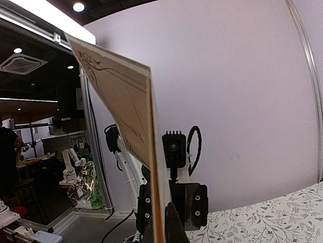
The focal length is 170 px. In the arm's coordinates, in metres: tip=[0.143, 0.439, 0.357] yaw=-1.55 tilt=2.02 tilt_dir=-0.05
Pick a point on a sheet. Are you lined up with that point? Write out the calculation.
Sheet: pixel (126, 101)
Spot straight below the gripper: (164, 209)
Offset right in the picture ≈ -0.014 m
Offset up in the picture ≈ 0.025 m
Picture right, in the arm's axes = (cos(yaw), sin(yaw)) = (cos(-1.55), sin(-1.55)) = (0.021, -1.000)
Picture up, in the arm's axes = (-sin(yaw), cos(yaw)) = (1.000, 0.021)
Move = offset right × picture right + offset up × picture up = -0.014 × (0.021, -1.000) + 0.025 × (1.000, 0.021) = (0.025, 0.015) m
Target = tip + move = (0.143, 0.439) + (0.025, 0.015) = (0.168, 0.454) m
Length of the move = √(0.025² + 0.015²) = 0.029 m
Lined up (within 0.02 m)? 0.029 ≥ 0.02, so no
